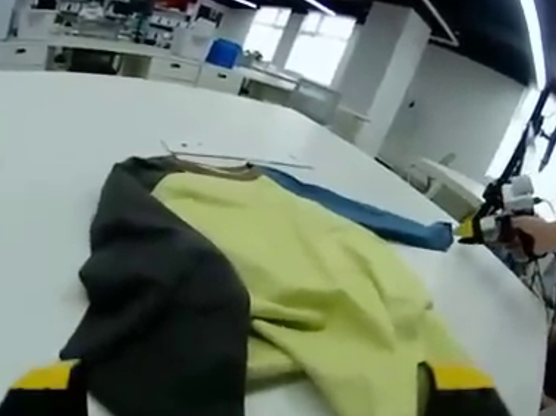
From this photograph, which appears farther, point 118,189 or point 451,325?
point 451,325

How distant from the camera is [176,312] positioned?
0.560ft

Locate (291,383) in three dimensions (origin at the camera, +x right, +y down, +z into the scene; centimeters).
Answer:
(1.1, 11.3, 17.9)

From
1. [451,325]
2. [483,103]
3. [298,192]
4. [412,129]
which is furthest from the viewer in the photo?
[412,129]

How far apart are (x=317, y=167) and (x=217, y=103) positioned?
0.39 meters

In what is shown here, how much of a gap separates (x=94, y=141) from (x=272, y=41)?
6.96 metres

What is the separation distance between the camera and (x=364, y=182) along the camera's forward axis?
2.244 ft

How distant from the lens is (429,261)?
0.45 meters

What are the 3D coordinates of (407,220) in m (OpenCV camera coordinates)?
(0.247, 0.020, 0.558)

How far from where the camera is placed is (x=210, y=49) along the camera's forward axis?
2.37 meters

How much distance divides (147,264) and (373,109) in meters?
4.51

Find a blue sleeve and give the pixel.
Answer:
[374, 216]

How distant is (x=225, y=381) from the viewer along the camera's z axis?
14.4cm

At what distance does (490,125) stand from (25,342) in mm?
5527

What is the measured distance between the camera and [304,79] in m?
2.71

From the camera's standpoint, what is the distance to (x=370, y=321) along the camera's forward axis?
0.731ft

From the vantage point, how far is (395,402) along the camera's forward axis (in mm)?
180

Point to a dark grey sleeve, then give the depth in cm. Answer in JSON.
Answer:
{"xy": [162, 333], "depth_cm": 15.7}

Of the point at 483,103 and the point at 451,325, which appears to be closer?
the point at 451,325
